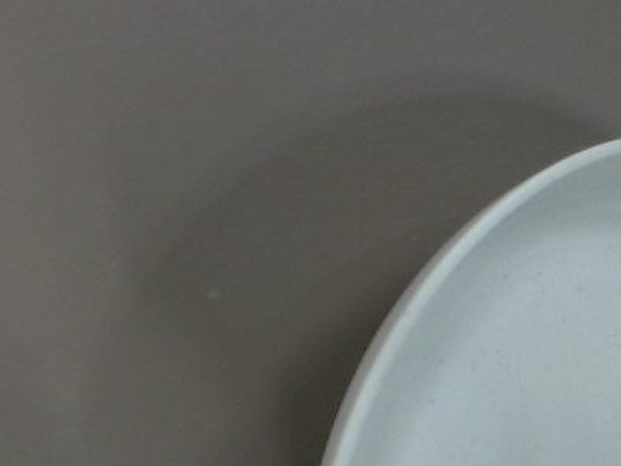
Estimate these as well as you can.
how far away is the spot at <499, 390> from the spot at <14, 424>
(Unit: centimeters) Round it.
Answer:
12
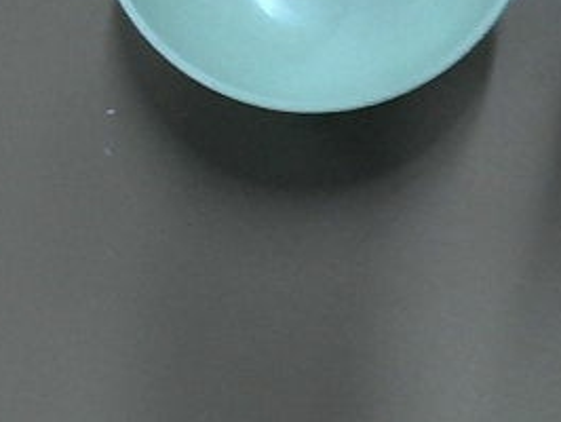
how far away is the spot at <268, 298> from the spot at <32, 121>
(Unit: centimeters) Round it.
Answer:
11
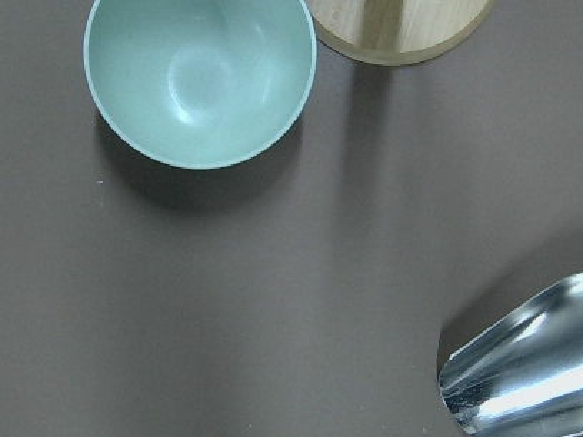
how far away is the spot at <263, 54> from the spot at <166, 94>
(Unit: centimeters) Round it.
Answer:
7
